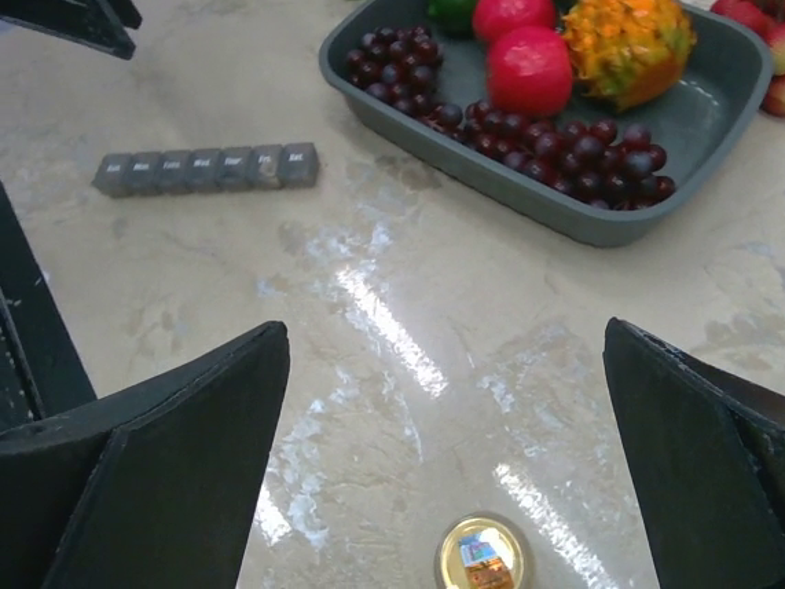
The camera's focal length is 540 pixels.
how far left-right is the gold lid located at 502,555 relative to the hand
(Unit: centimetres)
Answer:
Right by 2.4 centimetres.
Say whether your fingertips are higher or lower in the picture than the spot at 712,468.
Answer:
Higher.
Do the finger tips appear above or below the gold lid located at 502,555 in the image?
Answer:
Above.
